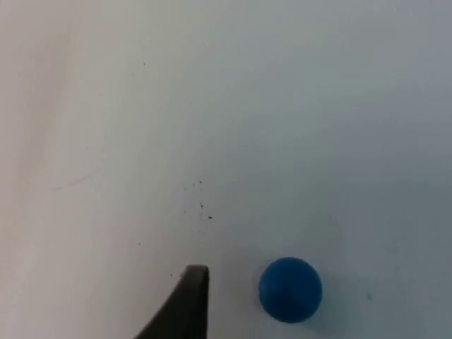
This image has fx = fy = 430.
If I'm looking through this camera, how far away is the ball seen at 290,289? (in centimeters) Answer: 28.5 centimeters
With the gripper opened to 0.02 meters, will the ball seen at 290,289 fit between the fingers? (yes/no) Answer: no
